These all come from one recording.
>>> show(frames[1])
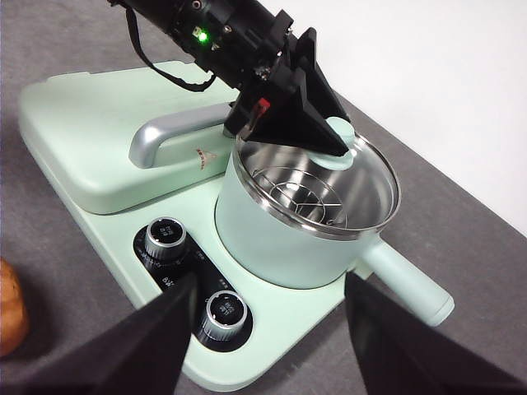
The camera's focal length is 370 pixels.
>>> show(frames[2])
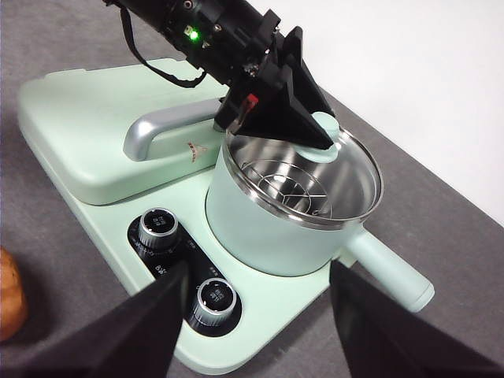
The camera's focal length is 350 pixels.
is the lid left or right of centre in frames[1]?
right
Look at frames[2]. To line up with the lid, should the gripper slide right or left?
right
